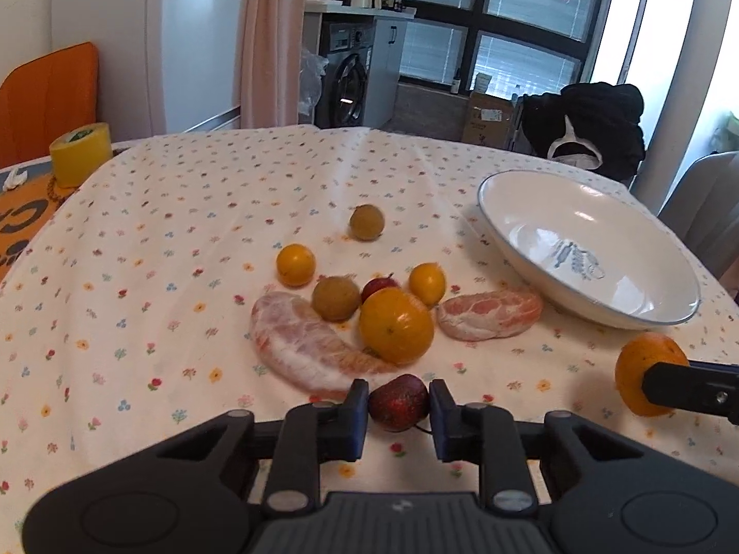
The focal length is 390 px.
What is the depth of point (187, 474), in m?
0.06
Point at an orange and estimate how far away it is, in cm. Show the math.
Pixel: (394, 323)
Edges: (367, 299), (425, 351)
Size in the image = sqrt((425 - 367)^2 + (351 - 299)^2) = 78 px
Real size: about 3.9 cm
Depth = focal length * real size / size in the image = 390 * 3.9 / 78 = 19.5 cm
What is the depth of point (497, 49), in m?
2.22
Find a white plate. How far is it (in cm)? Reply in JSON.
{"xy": [586, 249], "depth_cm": 32.0}
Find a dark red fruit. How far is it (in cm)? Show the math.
Pixel: (397, 405)
Edges: (387, 383), (412, 426)
Size in the image = sqrt((412 - 387)^2 + (426 - 383)^2) = 50 px
Real size: about 1.9 cm
Depth = focal length * real size / size in the image = 390 * 1.9 / 50 = 14.8 cm
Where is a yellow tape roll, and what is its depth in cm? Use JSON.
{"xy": [90, 139], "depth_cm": 28.9}
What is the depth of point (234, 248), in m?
0.25
